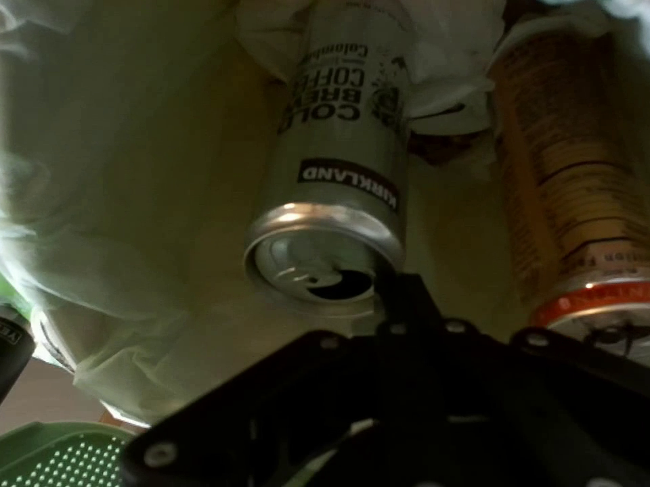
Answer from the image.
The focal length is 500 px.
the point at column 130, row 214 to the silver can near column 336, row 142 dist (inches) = 3.3
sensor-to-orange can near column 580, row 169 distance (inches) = 7.8
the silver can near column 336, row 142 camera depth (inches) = 6.7
